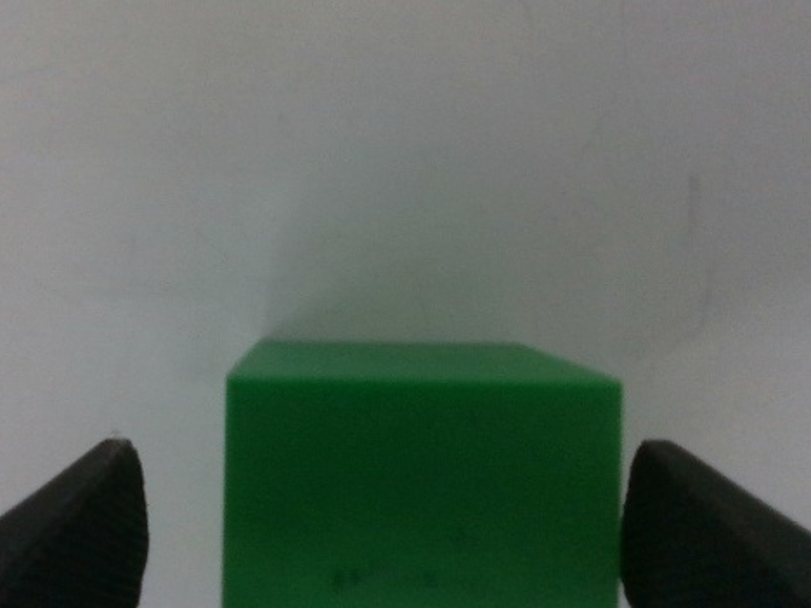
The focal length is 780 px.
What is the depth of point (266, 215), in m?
0.144
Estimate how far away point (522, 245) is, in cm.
14.6
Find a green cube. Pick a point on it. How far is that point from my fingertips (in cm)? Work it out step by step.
Where the fingertips would meet: pixel (385, 503), depth ≈ 11.9 cm
Green cube: pixel (423, 452), depth ≈ 10.2 cm
Ahead = object depth - fingertip depth = 10.2 - 11.9 = -1.7 cm
Right of the fingertips ≈ 0.4 cm
Down from the fingertips ≈ -1.1 cm
Straight-line distance = sqrt(ahead^2 + right^2 + down^2) = sqrt((-1.7)^2 + 0.4^2 + (-1.1)^2) = 2.1 cm
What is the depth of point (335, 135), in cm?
14.3
